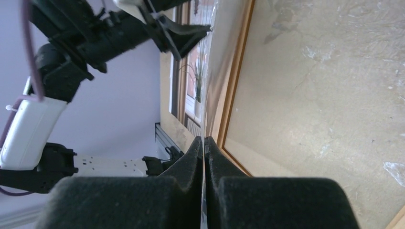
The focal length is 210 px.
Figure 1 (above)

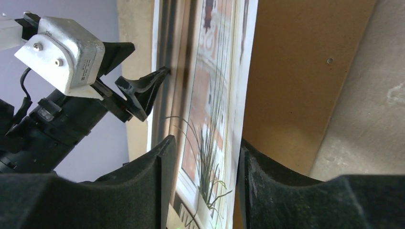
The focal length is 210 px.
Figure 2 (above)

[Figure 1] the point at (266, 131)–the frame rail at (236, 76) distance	12.4 cm
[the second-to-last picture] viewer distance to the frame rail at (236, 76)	40.8 cm
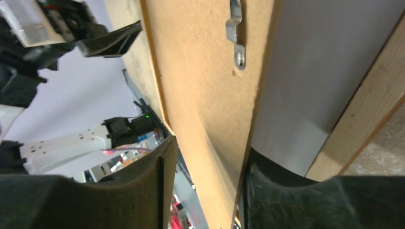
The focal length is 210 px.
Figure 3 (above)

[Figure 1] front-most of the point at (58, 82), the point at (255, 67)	The point at (58, 82)
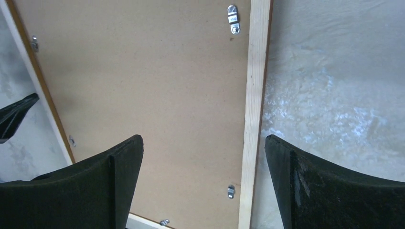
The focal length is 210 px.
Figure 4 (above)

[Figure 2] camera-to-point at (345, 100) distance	13.6 cm
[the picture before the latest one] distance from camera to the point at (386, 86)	10.1 cm
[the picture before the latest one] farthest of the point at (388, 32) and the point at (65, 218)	The point at (388, 32)
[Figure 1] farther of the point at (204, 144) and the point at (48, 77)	The point at (48, 77)
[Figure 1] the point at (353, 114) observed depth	24.3 cm
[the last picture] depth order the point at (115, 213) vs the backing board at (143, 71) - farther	The backing board at (143, 71)
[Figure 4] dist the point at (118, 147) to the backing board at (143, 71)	15.3 cm
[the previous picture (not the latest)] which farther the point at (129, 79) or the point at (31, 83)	The point at (129, 79)
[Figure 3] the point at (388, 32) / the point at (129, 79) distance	81.1 cm
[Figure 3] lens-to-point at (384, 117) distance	10.7 cm
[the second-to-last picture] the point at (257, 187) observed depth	7.6 cm
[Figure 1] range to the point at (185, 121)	64.6 cm
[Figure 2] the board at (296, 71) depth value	15.9 cm
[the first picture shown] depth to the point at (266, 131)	36.4 cm
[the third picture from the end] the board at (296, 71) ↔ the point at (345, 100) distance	4.0 cm
